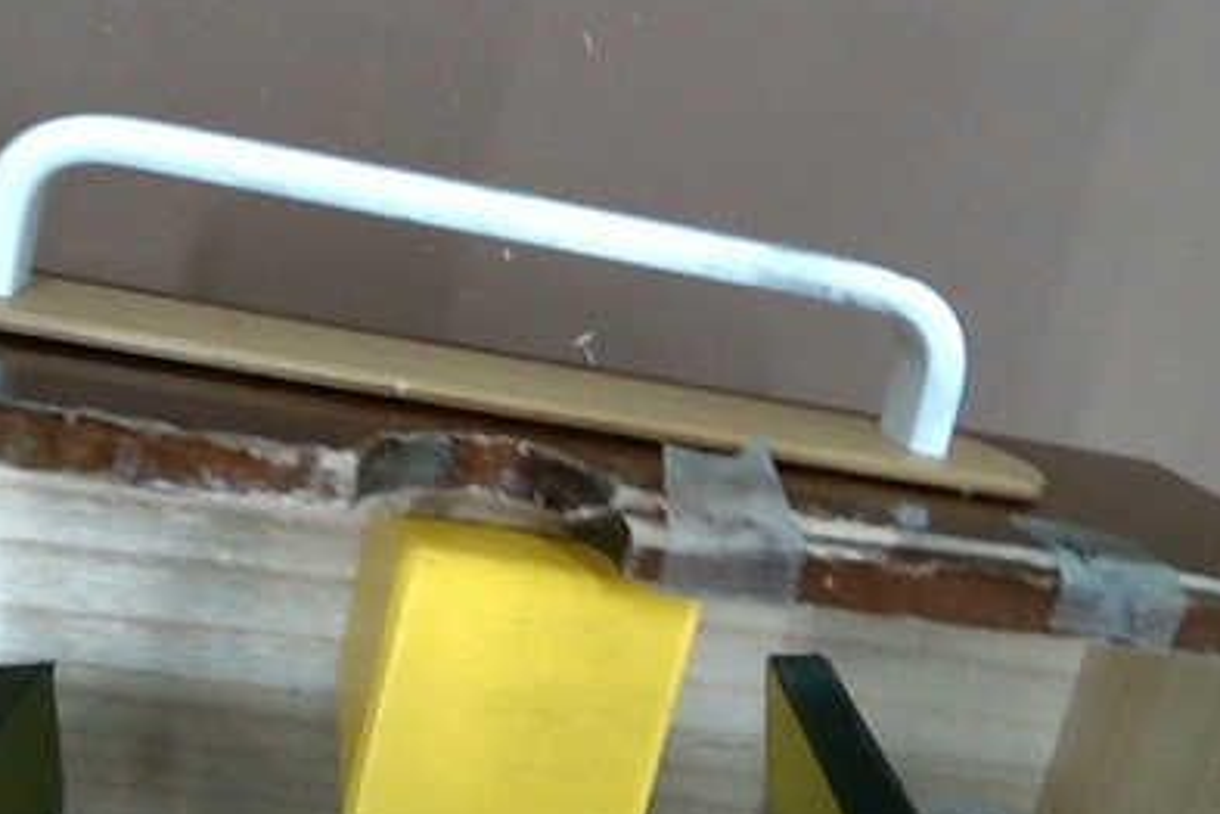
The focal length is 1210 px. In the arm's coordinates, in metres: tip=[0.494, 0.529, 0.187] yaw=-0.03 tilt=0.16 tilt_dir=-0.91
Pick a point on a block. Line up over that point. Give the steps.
Block: at (516, 685)
Where the gripper would land: (406, 605)
Error right in the picture: about 0.016 m
Error up in the picture: about -0.016 m
Picture right, in the arm's axes = (cos(yaw), sin(yaw)) = (cos(-0.03), sin(-0.03)) = (1.000, -0.030)
Picture up, in the arm's axes = (-sin(yaw), cos(yaw)) = (0.030, 1.000)
Move = error right * picture right + error up * picture up = 0.016 * (1.000, -0.030) + (-0.016) * (0.030, 1.000) = (0.016, -0.016) m
Target = tip + move = (0.494, 0.529) + (0.016, -0.016) = (0.510, 0.513) m
Length of the move = sqrt(0.016^2 + (-0.016)^2) = 0.023 m
Already lined up (within 0.02 m)? 0.023 >= 0.02, so no
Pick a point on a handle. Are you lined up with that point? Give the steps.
Handle: at (473, 209)
Where the gripper would land: (406, 605)
Error right in the picture: about 0.013 m
Error up in the picture: about 0.056 m
Picture right, in the arm's axes = (cos(yaw), sin(yaw)) = (cos(-0.03), sin(-0.03)) = (1.000, -0.030)
Picture up, in the arm's axes = (-sin(yaw), cos(yaw)) = (0.030, 1.000)
Move = error right * picture right + error up * picture up = 0.013 * (1.000, -0.030) + 0.056 * (0.030, 1.000) = (0.015, 0.056) m
Target = tip + move = (0.494, 0.529) + (0.015, 0.056) = (0.509, 0.585) m
Length of the move = sqrt(0.015^2 + 0.056^2) = 0.058 m
Lined up (within 0.02 m)? 0.058 >= 0.02, so no
